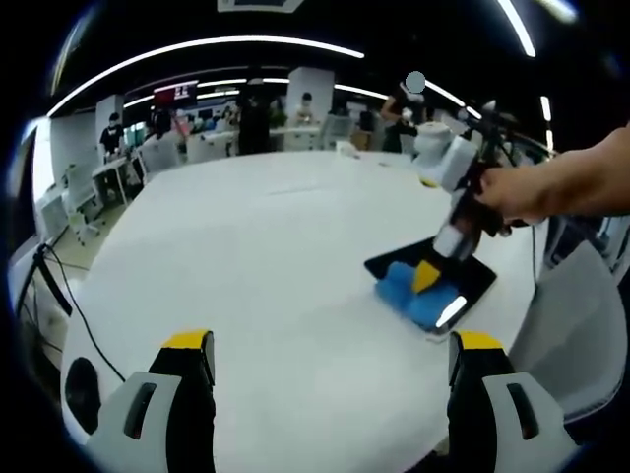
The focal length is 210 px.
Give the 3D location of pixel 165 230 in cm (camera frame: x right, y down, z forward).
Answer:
(-35.0, -2.4, 36.0)

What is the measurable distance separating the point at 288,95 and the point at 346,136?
1982mm

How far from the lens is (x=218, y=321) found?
20.7 centimetres

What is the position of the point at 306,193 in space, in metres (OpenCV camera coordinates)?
(-0.051, -0.128, 0.554)

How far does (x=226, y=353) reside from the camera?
0.176 metres

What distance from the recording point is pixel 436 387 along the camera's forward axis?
0.152 metres

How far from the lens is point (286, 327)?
214 mm

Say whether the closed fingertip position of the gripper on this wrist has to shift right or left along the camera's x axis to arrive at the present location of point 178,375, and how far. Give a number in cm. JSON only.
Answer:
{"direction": "left", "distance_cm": 5.7}

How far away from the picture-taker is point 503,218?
16.5cm

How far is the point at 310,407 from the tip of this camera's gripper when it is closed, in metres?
0.098

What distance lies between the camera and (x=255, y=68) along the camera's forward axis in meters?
2.982

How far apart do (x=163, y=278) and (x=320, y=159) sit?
2.863ft

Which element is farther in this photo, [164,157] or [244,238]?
[164,157]

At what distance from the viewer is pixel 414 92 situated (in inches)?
53.82

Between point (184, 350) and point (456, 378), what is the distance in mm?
129

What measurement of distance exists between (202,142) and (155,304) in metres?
2.772

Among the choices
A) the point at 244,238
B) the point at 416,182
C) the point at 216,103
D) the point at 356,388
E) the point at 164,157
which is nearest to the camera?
the point at 356,388

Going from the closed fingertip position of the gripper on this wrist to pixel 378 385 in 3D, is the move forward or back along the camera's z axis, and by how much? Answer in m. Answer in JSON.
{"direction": "forward", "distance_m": 0.036}

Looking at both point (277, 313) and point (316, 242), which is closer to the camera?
point (277, 313)

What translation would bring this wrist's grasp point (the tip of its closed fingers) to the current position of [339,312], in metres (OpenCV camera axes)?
(0.019, 0.034, 0.112)

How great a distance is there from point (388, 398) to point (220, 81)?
5.162m

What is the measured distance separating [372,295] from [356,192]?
0.386 meters

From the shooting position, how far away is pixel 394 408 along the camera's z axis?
0.456 feet

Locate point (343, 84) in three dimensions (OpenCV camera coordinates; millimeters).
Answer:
(390, -3502, 3710)

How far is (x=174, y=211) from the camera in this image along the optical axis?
1.428 feet

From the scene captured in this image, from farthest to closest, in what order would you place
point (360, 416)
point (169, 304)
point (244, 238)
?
point (244, 238)
point (169, 304)
point (360, 416)

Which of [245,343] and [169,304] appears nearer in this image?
[245,343]
